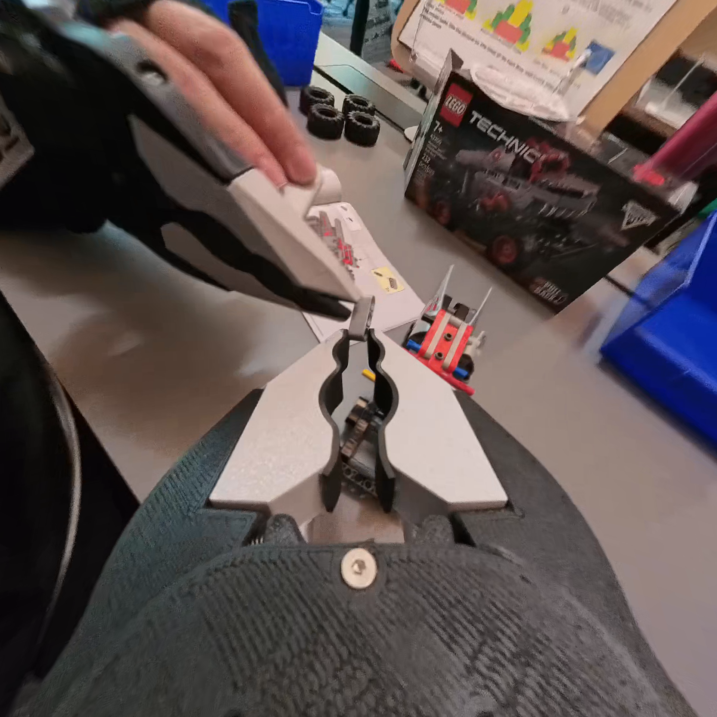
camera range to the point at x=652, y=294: 13.5 inches
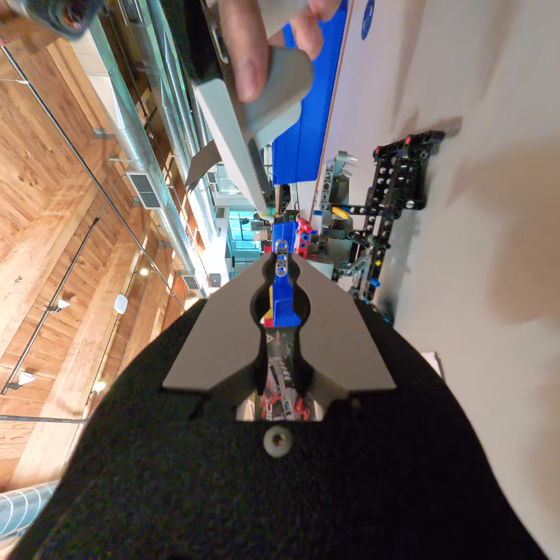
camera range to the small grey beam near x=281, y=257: 5.7 inches
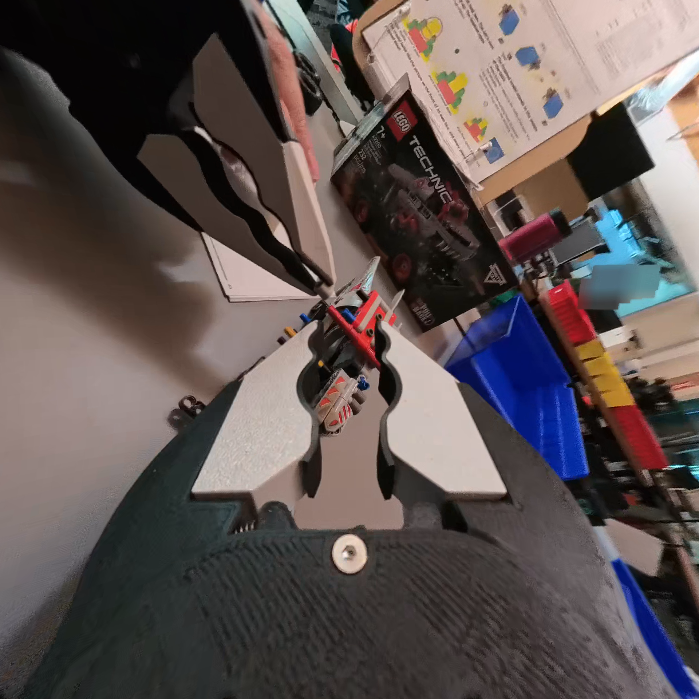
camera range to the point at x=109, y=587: 1.9 inches
